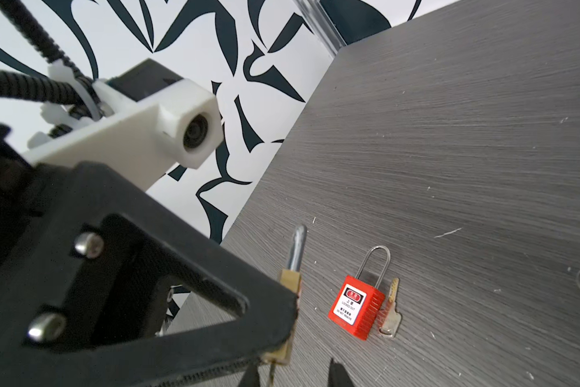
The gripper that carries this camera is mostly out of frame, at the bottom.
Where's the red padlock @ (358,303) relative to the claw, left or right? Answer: right
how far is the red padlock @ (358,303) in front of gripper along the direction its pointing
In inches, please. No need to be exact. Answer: 5 in
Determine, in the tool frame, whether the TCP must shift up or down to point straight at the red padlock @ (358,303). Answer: down
